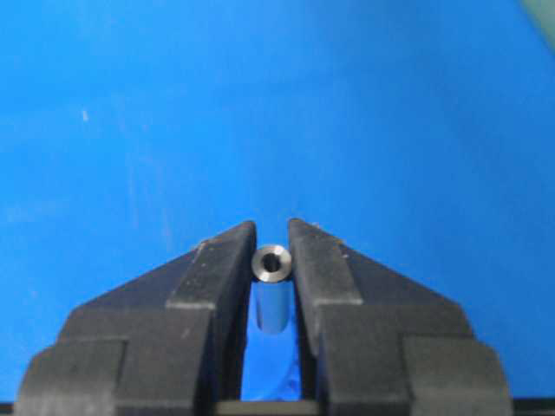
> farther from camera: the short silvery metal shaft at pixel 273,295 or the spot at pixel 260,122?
The spot at pixel 260,122
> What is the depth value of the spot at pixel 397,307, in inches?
3.4 in
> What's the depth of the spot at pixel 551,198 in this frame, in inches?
11.8 in
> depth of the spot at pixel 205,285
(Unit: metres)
0.097 m
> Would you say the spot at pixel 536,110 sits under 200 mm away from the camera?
No
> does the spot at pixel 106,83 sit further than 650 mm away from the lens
No
